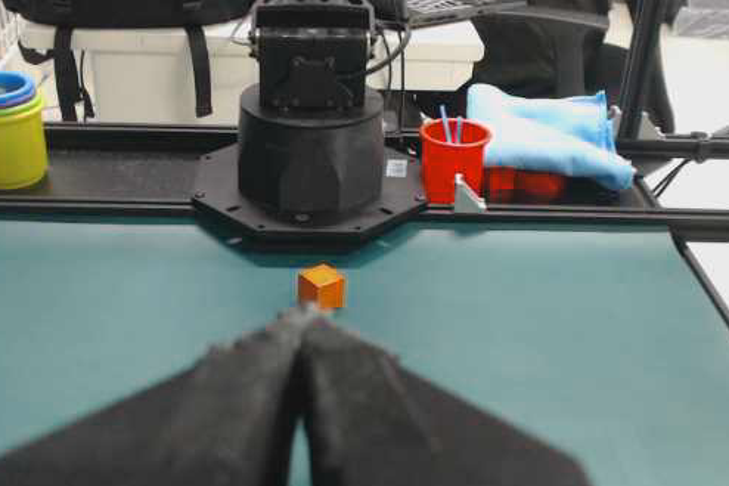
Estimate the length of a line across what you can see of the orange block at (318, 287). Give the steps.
True span ~ 3.4 cm
Opposite edges: (298, 287), (344, 287)
Span in the image = 344 - 298 = 46 px
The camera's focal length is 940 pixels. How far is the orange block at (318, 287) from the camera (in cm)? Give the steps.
Distance from the camera = focal length * true span / span in the image = 940 * 3.4 / 46 = 69.5 cm
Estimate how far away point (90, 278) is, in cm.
74.3
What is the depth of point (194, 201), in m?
0.833
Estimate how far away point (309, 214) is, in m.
0.792
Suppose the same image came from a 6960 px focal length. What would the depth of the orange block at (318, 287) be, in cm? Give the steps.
Distance from the camera = focal length * true span / span in the image = 6960 * 3.4 / 46 = 514.4 cm
